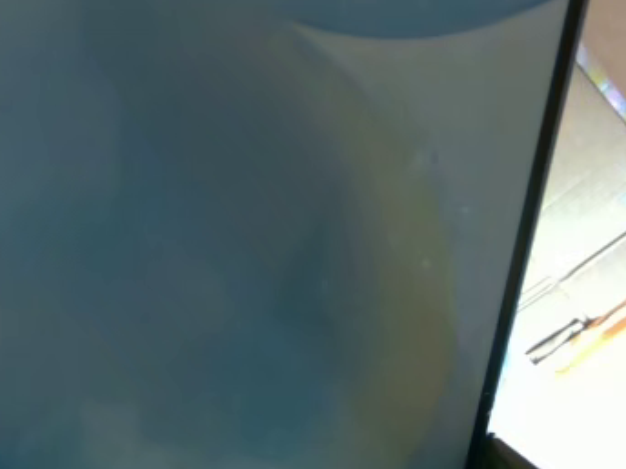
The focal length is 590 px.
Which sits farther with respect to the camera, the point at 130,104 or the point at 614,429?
the point at 614,429

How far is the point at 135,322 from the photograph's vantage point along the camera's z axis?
0.076 m

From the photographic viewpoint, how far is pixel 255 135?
0.236ft

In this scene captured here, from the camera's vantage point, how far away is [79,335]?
0.076 metres

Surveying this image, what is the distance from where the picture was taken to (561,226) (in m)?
1.014

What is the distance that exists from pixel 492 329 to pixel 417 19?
41 mm

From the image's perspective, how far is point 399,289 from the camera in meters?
0.081

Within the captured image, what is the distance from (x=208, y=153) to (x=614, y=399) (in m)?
1.211

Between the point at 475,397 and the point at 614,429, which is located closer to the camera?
the point at 475,397

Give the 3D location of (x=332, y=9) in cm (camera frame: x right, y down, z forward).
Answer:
(0.2, -2.5, 6.9)

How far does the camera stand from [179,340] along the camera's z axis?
0.078 m

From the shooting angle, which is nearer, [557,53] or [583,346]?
[557,53]

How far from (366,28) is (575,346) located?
1.123 metres

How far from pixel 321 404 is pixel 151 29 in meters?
0.054

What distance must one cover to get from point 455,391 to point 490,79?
0.042m

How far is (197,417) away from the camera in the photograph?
82 mm

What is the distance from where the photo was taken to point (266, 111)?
0.071 metres

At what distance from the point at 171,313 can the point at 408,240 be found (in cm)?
3.2

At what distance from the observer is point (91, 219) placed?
0.235 ft

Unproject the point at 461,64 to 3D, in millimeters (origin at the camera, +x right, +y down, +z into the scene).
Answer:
(17, -20, 73)

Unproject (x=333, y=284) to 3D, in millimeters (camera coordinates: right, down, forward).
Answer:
(2, 7, 79)
